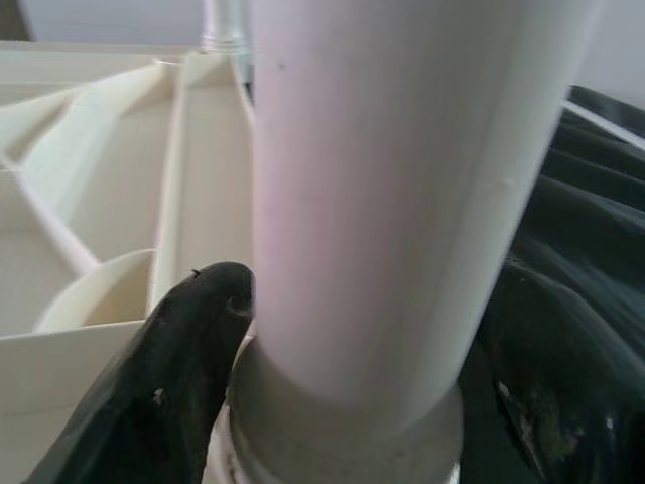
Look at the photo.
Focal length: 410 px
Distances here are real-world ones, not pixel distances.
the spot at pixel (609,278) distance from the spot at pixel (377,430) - 18.7 centimetres
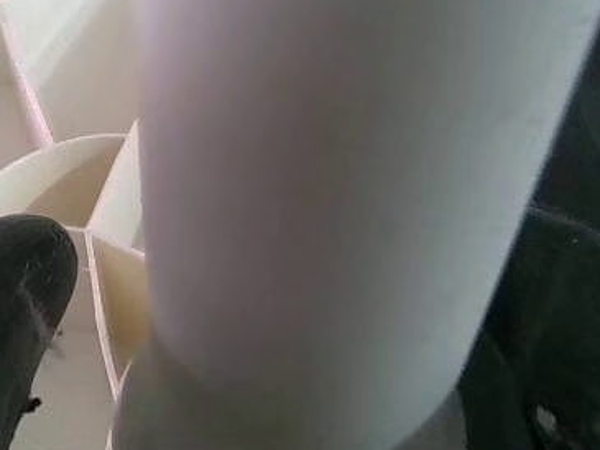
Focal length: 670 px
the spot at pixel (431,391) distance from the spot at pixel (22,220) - 5.4 centimetres
